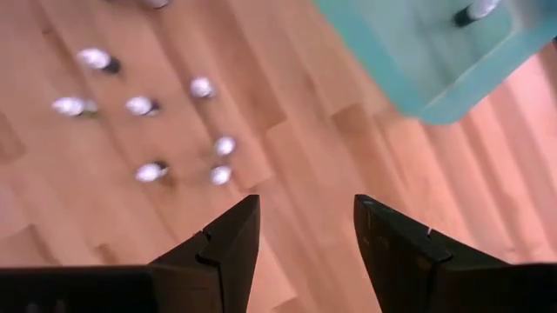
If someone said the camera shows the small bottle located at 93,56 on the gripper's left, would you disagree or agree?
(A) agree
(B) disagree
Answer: A
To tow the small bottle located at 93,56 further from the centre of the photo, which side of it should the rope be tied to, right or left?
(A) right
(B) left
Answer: B
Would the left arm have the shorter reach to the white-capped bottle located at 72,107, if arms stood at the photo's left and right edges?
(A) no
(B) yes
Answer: B
